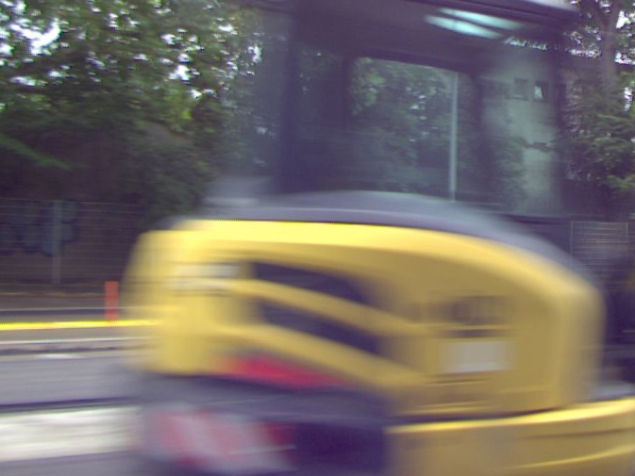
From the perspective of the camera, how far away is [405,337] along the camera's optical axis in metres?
2.88

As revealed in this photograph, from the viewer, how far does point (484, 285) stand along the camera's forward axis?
292 cm

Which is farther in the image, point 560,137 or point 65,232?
point 65,232

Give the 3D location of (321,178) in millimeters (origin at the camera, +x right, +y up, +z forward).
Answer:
(23, 195, 3205)

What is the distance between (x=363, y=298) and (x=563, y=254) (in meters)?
1.02

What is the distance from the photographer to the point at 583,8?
359 cm

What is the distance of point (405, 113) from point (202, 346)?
1188mm

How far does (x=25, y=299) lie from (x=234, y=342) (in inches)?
788

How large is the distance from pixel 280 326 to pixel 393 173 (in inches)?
24.8

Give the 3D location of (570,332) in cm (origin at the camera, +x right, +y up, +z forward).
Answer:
(86, -31, 306)

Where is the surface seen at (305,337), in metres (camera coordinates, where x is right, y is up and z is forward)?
(-0.03, -0.30, 2.89)

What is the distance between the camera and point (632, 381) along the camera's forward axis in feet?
12.5

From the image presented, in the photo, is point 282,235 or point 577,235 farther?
point 577,235

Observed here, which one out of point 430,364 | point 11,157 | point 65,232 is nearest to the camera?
point 430,364

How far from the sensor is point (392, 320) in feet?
9.39

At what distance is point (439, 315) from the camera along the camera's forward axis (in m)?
2.94

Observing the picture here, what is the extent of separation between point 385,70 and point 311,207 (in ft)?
2.26

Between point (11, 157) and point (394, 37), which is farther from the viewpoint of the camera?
point (11, 157)

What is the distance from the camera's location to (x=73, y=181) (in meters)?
28.1

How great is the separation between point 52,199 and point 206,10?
25519 millimetres

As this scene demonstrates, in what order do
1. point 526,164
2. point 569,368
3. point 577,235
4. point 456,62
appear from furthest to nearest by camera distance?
point 456,62 > point 577,235 > point 526,164 > point 569,368

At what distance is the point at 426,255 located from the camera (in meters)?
2.89

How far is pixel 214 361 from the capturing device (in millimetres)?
2999
